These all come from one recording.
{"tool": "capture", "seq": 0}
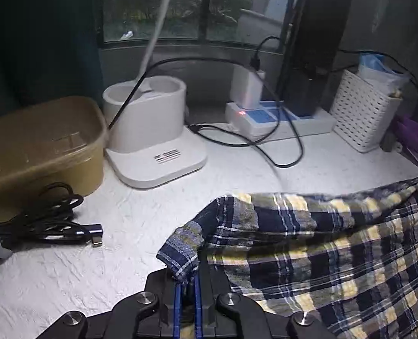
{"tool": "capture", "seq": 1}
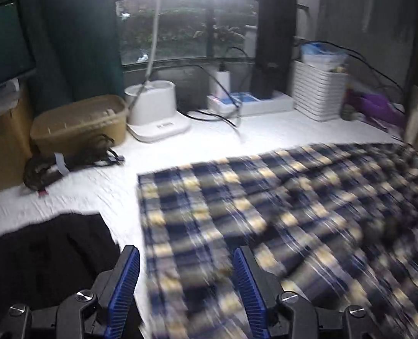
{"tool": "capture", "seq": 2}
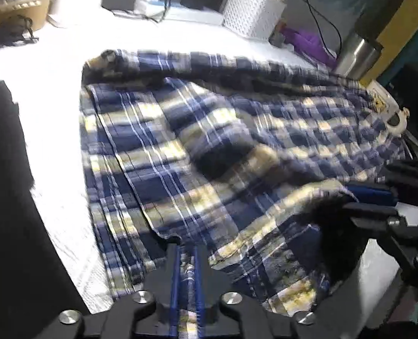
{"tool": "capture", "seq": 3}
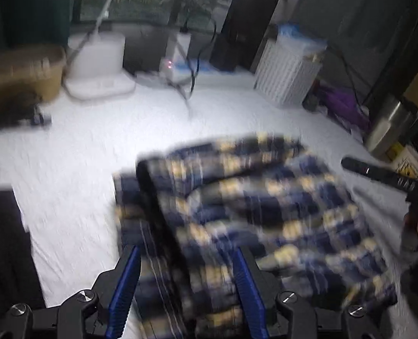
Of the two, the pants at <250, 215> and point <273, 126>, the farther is point <273, 126>.
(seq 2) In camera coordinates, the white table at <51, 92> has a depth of 172 mm.
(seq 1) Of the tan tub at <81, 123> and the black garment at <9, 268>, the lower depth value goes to the black garment.
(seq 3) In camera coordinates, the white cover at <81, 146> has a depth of 226 mm.
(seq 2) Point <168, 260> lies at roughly 99 mm from the camera.
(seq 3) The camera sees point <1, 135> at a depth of 193 mm.
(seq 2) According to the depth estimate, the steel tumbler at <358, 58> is 443 mm from the camera.
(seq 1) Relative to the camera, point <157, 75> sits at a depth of 422 mm.
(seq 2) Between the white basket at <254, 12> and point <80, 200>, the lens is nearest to point <80, 200>.
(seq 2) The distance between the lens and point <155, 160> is 156 mm.
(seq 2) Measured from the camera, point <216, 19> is 455 mm away.
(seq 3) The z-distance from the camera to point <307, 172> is 241 mm.
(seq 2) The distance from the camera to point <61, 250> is 106 mm.
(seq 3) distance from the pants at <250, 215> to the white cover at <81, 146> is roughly 184 mm
